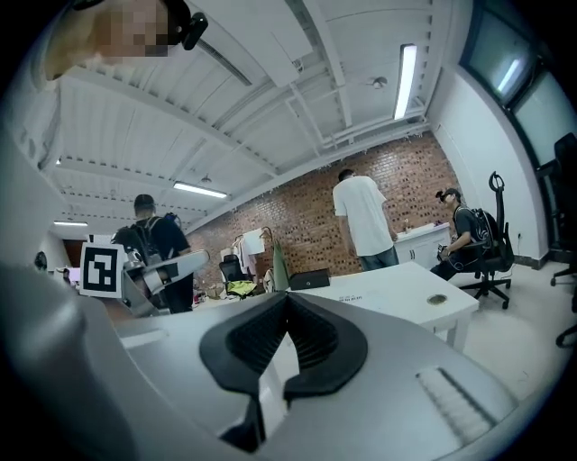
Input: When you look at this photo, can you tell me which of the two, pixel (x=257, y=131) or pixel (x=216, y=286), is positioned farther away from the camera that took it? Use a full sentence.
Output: Between pixel (x=216, y=286) and pixel (x=257, y=131), the one that lies farther from the camera is pixel (x=216, y=286).
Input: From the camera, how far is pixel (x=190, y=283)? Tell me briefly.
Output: Pixel (x=190, y=283) appears at a camera distance of 0.6 ft.
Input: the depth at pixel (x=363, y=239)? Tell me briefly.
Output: Pixel (x=363, y=239) has a depth from the camera of 3.6 ft.
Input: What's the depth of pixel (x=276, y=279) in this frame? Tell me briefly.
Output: The camera sees pixel (x=276, y=279) at a depth of 7.5 ft.
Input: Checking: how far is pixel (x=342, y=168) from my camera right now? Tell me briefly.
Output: The picture puts pixel (x=342, y=168) at a depth of 7.7 ft.
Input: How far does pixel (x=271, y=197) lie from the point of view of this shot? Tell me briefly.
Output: The distance between the lens and pixel (x=271, y=197) is 10.0 ft.
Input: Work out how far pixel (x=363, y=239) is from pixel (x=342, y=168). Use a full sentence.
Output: Measured point to point, pixel (x=363, y=239) and pixel (x=342, y=168) are 5.8 ft apart.
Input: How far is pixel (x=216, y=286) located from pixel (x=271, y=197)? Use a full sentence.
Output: The segment joining pixel (x=216, y=286) and pixel (x=271, y=197) has a length of 9.4 ft.
